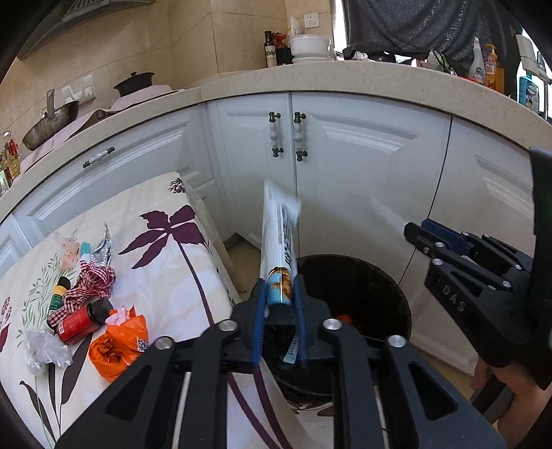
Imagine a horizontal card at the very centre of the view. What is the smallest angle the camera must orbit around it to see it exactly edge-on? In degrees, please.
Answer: 37
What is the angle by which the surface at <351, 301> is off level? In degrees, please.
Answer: 66
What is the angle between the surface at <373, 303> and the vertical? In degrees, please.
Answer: 15
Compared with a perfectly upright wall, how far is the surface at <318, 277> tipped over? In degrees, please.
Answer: 22
